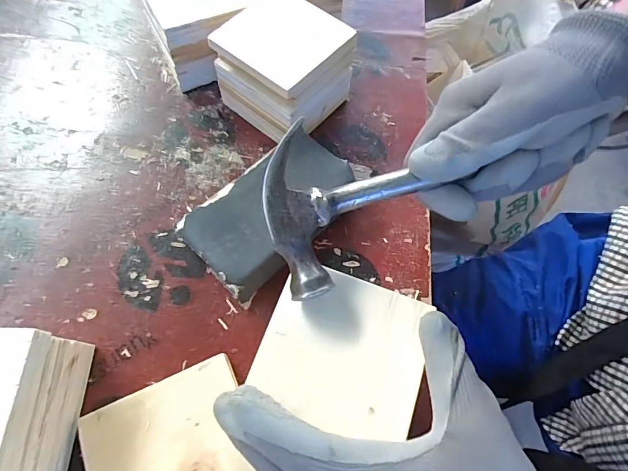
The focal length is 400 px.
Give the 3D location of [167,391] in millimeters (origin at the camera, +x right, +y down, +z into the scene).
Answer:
(-100, 106, 270)

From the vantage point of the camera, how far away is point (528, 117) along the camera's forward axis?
20.3cm

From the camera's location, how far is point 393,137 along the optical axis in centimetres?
38.6

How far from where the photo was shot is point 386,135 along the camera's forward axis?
38.7 centimetres

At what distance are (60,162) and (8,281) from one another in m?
0.113

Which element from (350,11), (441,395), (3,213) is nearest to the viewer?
(441,395)

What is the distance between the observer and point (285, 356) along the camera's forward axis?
22.3 centimetres

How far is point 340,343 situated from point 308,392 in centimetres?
3.2

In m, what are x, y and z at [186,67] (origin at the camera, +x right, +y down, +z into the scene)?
(-0.120, -0.159, 0.373)

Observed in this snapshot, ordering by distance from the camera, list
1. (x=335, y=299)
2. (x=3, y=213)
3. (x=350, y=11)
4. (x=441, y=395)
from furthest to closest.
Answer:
(x=350, y=11)
(x=3, y=213)
(x=335, y=299)
(x=441, y=395)

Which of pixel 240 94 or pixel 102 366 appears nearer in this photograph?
pixel 102 366

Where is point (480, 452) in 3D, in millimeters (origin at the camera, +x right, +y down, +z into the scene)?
(81, 105, 192)

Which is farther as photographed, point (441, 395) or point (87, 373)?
point (87, 373)

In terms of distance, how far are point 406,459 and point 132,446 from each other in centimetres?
17.9

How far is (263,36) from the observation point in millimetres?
355

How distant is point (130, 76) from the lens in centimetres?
40.4

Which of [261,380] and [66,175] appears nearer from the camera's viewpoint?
[261,380]

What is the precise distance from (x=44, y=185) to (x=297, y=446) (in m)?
0.317

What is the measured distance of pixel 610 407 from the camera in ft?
1.064

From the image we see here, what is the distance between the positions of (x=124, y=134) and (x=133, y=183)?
0.058 meters

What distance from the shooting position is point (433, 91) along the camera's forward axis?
0.622 metres

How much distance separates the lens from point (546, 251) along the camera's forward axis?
1.469ft

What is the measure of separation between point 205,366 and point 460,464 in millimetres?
171
